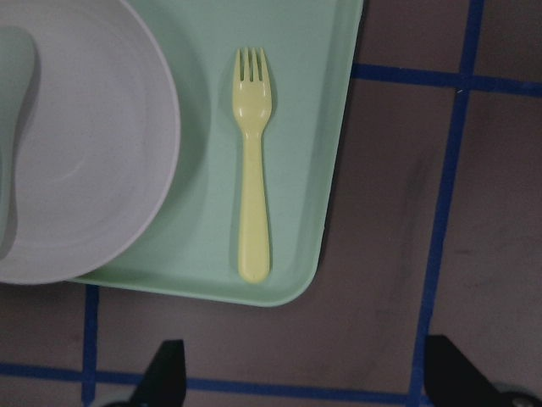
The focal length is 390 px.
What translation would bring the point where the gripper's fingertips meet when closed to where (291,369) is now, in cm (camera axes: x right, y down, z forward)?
(0.2, 6.4, 13.0)

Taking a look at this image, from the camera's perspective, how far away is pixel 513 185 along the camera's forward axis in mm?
282

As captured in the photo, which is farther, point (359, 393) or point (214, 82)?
point (359, 393)

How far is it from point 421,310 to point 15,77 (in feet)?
1.060

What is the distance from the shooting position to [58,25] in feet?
0.843

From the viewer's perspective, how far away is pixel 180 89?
0.267m

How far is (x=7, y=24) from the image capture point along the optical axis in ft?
0.841

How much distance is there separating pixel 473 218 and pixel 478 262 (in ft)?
0.108

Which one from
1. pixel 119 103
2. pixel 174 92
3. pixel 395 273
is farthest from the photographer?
pixel 395 273

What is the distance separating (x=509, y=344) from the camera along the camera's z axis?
11.59 inches

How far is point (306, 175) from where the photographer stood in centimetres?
27.4

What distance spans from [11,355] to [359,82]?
316 millimetres

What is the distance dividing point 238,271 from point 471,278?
171mm

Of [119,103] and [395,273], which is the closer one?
[119,103]

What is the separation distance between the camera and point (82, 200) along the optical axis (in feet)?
0.890

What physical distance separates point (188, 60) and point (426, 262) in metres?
0.219

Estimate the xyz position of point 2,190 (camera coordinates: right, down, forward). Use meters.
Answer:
(-0.183, -0.010, 0.266)

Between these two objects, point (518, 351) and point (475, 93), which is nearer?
point (475, 93)

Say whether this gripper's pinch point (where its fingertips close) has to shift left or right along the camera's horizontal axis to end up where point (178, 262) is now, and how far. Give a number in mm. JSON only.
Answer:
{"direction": "left", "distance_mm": 79}

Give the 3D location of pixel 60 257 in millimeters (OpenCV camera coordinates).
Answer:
(-144, 36, 267)

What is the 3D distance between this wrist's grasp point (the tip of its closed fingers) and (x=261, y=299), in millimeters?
117

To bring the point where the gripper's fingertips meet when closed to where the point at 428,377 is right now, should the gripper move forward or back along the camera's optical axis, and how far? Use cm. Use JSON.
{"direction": "back", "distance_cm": 1.9}

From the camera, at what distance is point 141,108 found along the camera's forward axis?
0.266 metres

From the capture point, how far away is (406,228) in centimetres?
28.3

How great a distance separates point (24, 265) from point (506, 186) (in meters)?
0.339

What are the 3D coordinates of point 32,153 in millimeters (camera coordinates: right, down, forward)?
(-163, -35, 266)

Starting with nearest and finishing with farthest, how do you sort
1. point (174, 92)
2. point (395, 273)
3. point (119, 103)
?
1. point (174, 92)
2. point (119, 103)
3. point (395, 273)
